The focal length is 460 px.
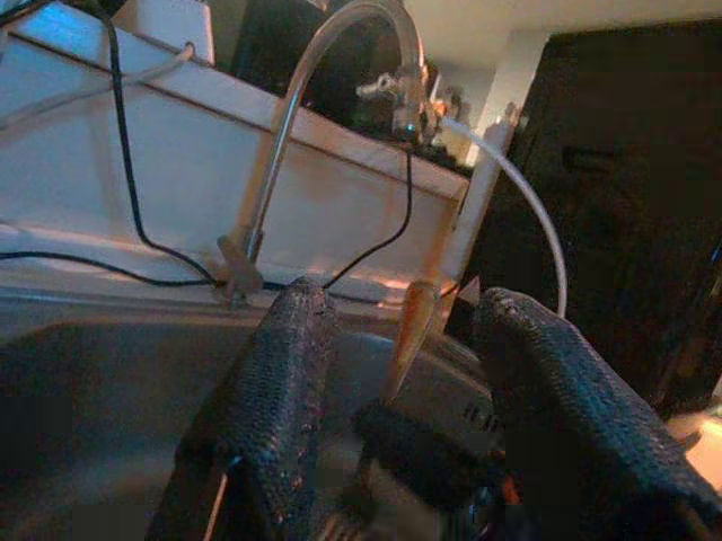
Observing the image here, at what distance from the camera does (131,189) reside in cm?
39.5

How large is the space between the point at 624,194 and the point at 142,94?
517 millimetres

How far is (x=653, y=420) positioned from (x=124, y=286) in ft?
1.61

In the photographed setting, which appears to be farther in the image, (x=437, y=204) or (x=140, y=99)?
(x=437, y=204)

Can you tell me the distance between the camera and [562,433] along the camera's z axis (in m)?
0.06

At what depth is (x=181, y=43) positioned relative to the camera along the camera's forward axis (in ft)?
1.36

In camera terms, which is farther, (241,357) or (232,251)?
(232,251)

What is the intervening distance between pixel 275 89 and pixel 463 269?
34.8 cm

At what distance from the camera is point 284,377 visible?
6.6cm

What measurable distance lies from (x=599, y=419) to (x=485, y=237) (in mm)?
599

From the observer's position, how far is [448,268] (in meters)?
0.69

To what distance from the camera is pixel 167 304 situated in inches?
18.06

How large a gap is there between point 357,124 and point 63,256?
1.210 feet

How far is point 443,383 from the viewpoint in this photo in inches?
22.15

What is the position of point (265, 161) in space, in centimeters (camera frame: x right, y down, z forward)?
(-12.0, -12.9, 52.8)

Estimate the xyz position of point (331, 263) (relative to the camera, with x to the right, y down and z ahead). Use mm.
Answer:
(-55, -14, 659)

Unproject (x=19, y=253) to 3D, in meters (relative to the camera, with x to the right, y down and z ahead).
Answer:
(-0.322, -0.019, 0.415)

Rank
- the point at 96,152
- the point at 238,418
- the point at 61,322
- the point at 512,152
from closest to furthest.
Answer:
1. the point at 238,418
2. the point at 61,322
3. the point at 96,152
4. the point at 512,152

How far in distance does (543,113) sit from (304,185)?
33.0cm

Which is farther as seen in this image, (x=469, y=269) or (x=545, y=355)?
(x=469, y=269)

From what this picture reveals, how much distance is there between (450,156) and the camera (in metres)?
0.71

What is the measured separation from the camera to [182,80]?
44.1 cm

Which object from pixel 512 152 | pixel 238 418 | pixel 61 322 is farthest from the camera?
pixel 512 152
